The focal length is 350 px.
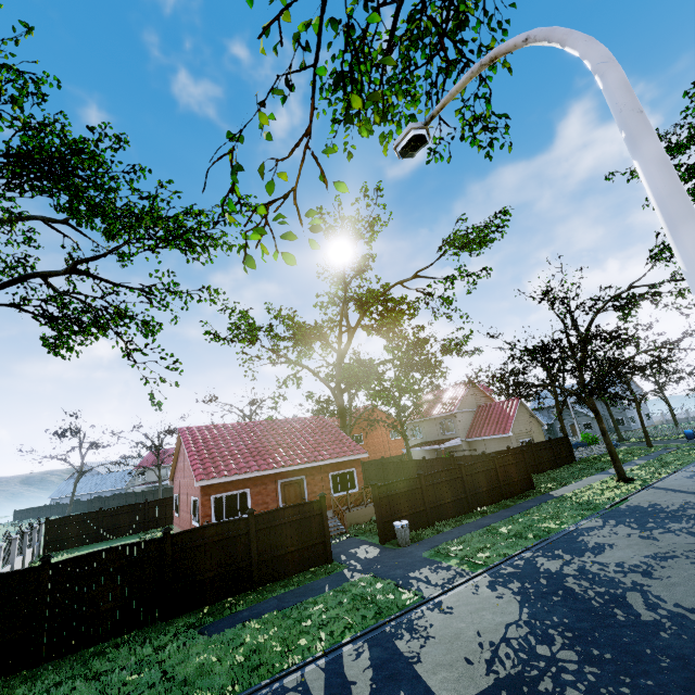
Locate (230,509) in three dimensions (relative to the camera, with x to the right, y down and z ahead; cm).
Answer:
(-611, 850, 1819)

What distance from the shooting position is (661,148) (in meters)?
2.74

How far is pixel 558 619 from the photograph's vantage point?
7.90 m

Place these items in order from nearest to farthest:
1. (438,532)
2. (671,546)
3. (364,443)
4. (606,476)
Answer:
(671,546)
(438,532)
(606,476)
(364,443)

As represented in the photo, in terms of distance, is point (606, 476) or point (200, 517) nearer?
point (200, 517)

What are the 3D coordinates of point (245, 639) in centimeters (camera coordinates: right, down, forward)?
(-260, 746, 889)

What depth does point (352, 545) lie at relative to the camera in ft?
51.2

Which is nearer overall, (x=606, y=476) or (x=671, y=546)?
(x=671, y=546)

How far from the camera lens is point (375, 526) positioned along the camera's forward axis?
18.1m

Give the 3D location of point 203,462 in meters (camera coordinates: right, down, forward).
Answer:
(-7.83, 6.23, 18.91)

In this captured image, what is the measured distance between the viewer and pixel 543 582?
9812 mm

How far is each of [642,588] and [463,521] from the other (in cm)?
866

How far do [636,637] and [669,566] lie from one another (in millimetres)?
4204

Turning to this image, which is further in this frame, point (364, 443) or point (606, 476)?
point (364, 443)

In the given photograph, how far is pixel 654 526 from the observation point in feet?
42.4

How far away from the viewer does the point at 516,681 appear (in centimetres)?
621

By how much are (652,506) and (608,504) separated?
1780 millimetres

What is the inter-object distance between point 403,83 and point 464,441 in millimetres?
34720

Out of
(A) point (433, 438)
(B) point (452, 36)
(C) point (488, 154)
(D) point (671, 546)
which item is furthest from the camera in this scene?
(A) point (433, 438)

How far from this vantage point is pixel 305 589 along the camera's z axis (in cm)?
1166

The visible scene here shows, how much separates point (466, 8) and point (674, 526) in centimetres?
1721

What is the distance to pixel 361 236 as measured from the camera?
28.2 meters

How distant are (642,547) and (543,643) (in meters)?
6.73
